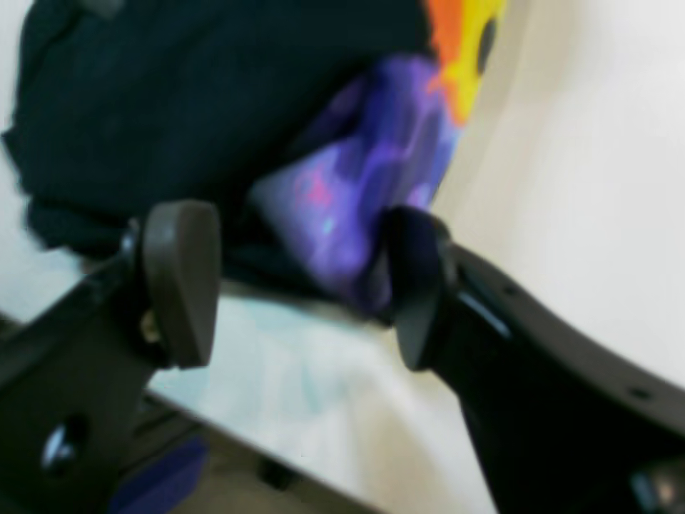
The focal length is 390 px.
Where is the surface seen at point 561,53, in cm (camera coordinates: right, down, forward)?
(8.6, -8.0, 16.4)

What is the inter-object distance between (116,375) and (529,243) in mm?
152

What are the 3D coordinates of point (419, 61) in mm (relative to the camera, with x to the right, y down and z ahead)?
(24, -62, 128)

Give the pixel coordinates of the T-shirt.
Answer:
(165, 93)

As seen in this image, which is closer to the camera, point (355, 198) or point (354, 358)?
point (355, 198)

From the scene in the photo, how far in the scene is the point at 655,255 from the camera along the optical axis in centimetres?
15.6

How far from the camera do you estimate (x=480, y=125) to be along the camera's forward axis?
6.65 inches

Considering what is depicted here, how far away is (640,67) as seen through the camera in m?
0.159

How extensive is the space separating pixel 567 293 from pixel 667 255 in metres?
0.036

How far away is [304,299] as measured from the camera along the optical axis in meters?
0.181

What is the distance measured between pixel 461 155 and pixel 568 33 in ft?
0.200

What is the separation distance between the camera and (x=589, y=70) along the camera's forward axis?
0.531 feet

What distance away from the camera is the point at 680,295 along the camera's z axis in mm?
154

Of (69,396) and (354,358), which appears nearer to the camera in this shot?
(69,396)

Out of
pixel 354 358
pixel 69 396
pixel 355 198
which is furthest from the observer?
pixel 354 358

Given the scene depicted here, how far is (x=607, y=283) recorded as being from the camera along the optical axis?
158mm

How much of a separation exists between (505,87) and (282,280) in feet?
0.404

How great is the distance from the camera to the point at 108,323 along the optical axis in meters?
0.070
